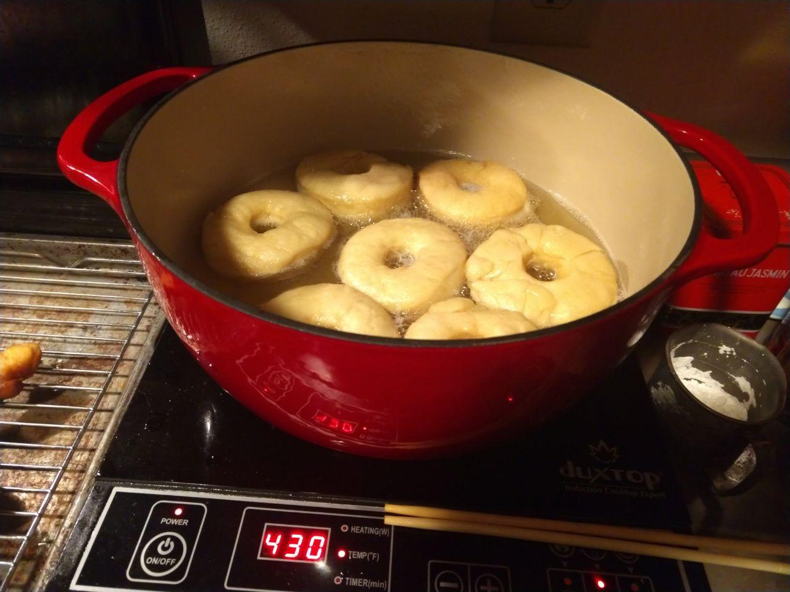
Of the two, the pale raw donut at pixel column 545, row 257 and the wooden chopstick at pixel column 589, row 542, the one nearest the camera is the wooden chopstick.
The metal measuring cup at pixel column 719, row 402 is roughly 7.1 cm across.
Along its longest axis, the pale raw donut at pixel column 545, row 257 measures 8.5 cm.
